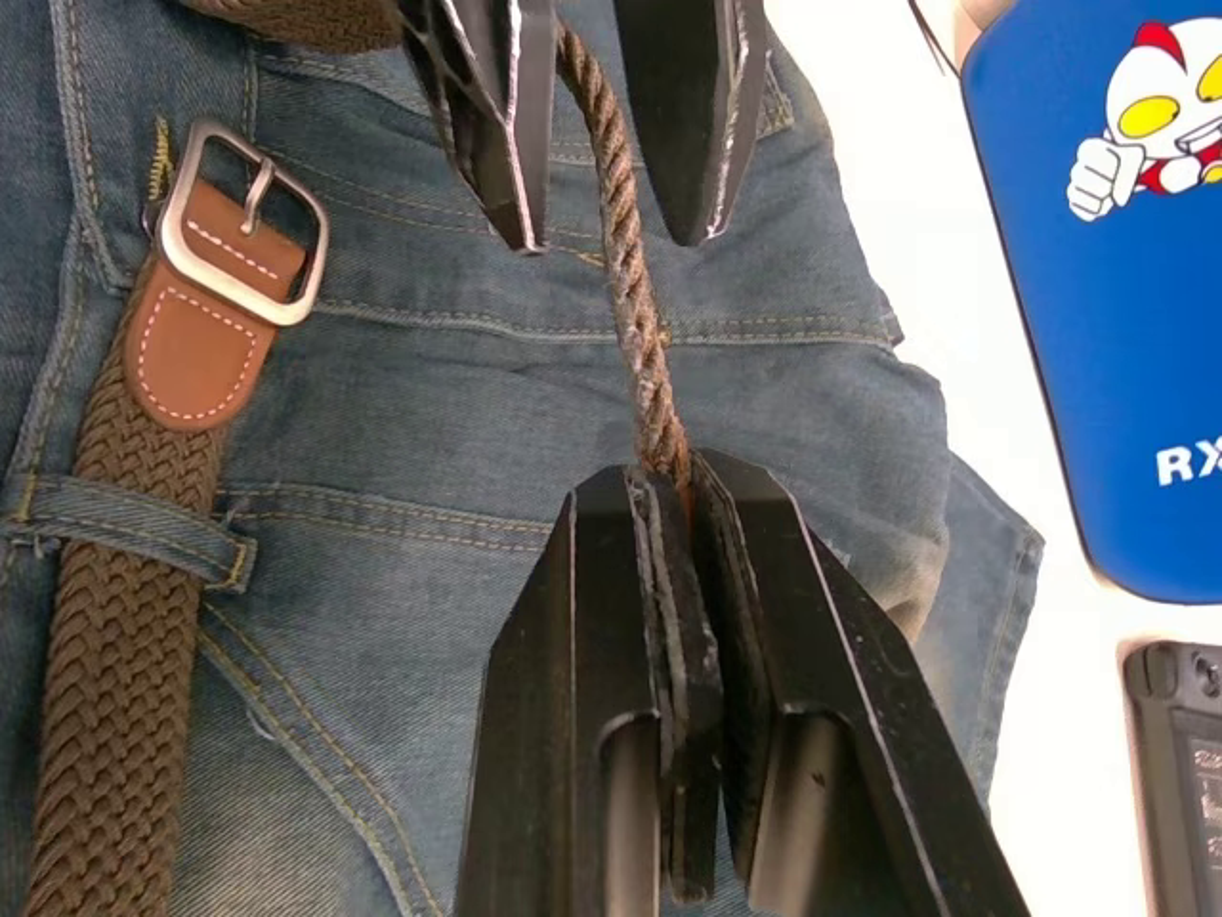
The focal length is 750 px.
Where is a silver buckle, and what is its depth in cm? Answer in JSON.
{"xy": [205, 276], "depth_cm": 17.4}
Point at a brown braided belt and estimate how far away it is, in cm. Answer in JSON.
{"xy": [117, 702], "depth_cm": 15.3}
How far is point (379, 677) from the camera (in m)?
0.194
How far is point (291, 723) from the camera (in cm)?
18.0
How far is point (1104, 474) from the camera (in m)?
0.419
